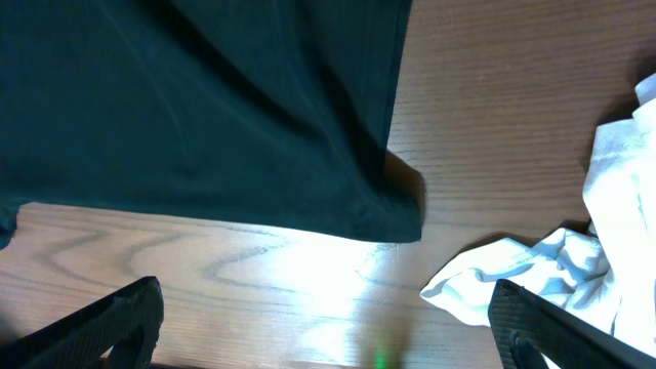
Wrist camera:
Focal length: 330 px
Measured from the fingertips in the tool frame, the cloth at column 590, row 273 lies 0.18 m to the right, 0.08 m down and 0.11 m forward.
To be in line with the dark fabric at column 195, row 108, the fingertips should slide 0.10 m to the left.
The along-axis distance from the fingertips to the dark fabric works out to 0.17 m.
